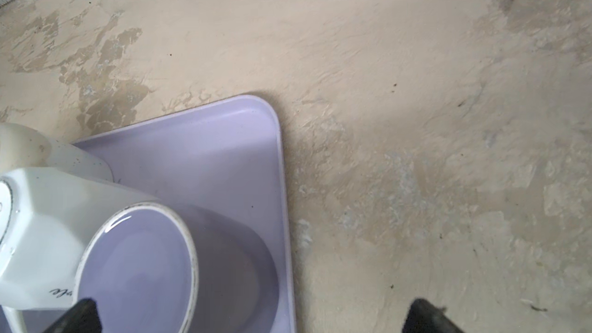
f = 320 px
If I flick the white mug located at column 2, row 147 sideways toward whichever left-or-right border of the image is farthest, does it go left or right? Right.
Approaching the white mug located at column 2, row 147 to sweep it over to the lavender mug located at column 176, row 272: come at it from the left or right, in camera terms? Left.
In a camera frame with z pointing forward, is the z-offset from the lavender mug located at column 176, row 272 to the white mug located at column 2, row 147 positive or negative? Positive.
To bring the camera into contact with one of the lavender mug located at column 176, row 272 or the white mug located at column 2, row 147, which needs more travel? The white mug.
